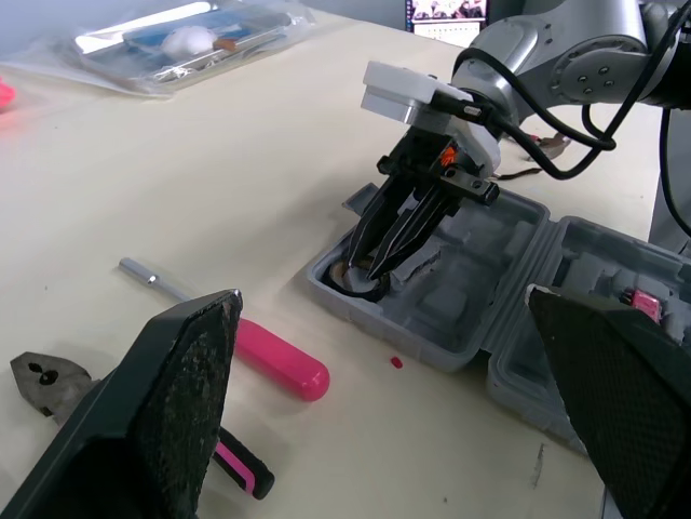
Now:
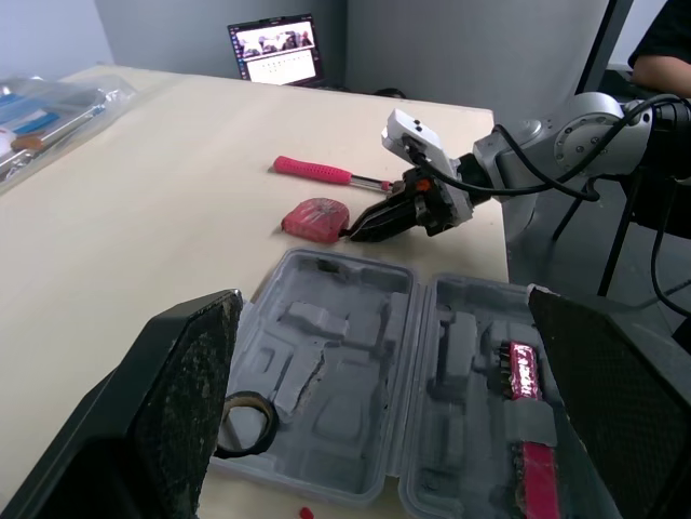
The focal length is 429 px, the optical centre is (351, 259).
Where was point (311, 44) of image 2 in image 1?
[482, 17]
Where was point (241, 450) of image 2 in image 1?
[354, 292]
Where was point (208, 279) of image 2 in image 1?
[350, 174]
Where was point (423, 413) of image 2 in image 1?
[527, 319]
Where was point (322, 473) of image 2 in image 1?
[420, 331]
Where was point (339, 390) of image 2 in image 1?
[449, 280]
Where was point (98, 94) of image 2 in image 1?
[286, 17]
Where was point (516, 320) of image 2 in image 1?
[647, 274]
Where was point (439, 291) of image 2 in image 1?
[569, 231]
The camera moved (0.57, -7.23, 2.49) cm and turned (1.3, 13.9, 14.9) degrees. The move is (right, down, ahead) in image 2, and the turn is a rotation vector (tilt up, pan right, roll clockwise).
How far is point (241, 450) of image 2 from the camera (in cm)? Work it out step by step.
In image 1: (354, 292)
Lens distortion: small
Corrected for the turn = (354, 292) rotated by (-1.3, -13.9, -14.9) degrees = (259, 315)
Disparity in y = 315 - 450 = -135 px
Pixels from centre = 315 - 259 = 56 px
Depth = (focal length * move down - pixels from centre * move ahead) / disparity = (429 * (-7.23) - 56 * 2.49) / (-135) = (-3101.67 - 139.44) / (-135) = -3241.11 / (-135) = 24.0 cm
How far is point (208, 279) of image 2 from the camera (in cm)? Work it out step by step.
In image 1: (350, 174)
Lens distortion: small
Corrected for the turn = (350, 174) rotated by (-1.3, -13.9, -14.9) degrees = (224, 198)
Disparity in y = 198 - 279 = -81 px
Pixels from centre = 198 - 259 = -61 px
Depth = (focal length * move down - pixels from centre * move ahead) / disparity = (429 * (-7.23) - (-61) * 2.49) / (-81) = (-3101.67 - (-151.89)) / (-81) = -2949.78 / (-81) = 36.4 cm
